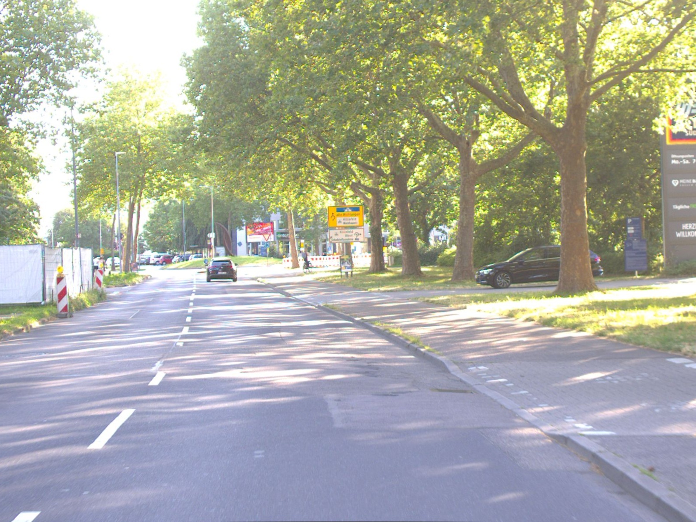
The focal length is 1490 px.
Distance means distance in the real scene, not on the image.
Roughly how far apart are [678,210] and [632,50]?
382 inches

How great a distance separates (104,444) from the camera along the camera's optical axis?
12297 millimetres

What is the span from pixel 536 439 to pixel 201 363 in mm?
9989

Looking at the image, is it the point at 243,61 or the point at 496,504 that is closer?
the point at 496,504

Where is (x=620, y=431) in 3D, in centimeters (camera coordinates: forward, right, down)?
(1343, 245, 153)

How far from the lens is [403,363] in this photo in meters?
23.1

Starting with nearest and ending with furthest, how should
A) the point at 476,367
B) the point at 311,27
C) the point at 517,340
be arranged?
the point at 476,367, the point at 517,340, the point at 311,27

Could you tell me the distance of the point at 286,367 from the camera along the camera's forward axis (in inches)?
841

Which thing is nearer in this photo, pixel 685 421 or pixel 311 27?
pixel 685 421

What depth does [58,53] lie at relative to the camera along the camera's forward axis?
55.7 m

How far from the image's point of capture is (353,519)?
8805 mm

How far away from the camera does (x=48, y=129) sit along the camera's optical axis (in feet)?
179

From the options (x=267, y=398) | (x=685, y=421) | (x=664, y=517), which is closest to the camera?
(x=664, y=517)

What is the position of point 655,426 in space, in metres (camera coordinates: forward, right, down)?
(13.73, 2.83, 1.51)

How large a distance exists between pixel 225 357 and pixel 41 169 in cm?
4251

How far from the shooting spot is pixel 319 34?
39.1m

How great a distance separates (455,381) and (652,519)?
36.0ft

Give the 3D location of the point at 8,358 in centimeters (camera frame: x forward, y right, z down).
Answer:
(2592, -591, 168)

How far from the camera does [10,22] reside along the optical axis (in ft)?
178

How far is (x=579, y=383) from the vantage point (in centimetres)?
1820

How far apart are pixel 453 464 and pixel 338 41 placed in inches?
1072

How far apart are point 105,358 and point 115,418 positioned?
1006 centimetres

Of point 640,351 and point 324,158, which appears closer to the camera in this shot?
point 640,351
